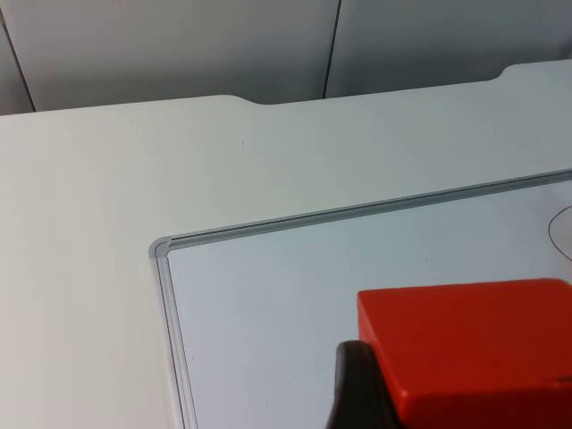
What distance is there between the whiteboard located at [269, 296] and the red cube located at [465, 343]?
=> 41.8 centimetres
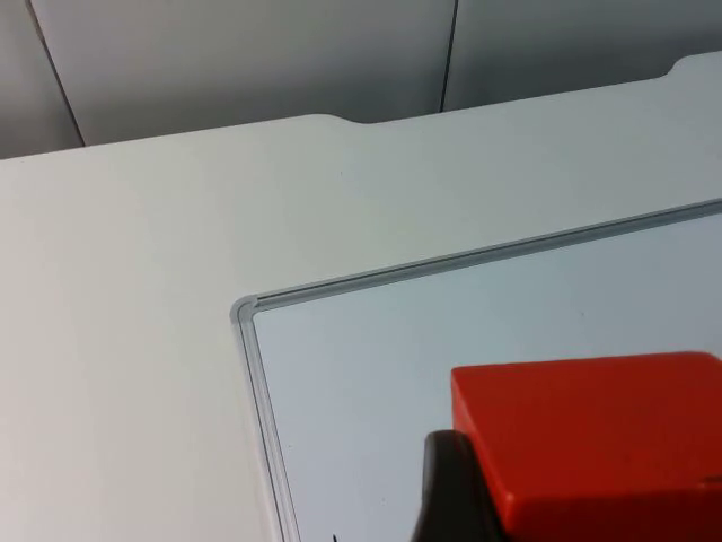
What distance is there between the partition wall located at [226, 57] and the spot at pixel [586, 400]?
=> 65.1 centimetres
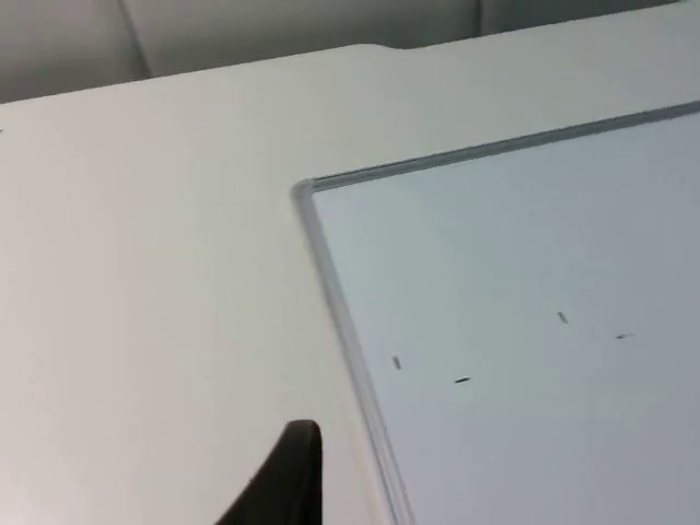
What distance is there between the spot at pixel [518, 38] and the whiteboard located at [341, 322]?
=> 43.7 centimetres
